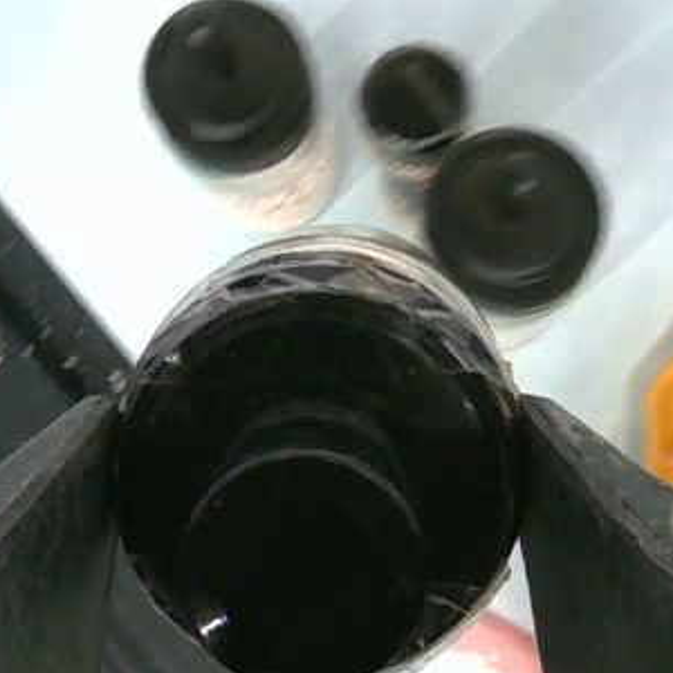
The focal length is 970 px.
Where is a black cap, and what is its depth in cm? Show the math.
Position in the image: (227, 68)
Endpoints: (189, 4), (269, 165)
Size in pixels = sqrt((269 - 189)**2 + (165 - 4)**2) = 180 px
Actual size ~ 6.5 cm
Distance = focal length * actual size / size in pixels = 970 * 6.5 / 180 = 35.0 cm
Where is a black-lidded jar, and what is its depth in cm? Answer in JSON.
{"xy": [319, 472], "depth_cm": 11.2}
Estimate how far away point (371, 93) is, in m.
0.339
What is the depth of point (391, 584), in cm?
11.4
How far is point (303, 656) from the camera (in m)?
0.117
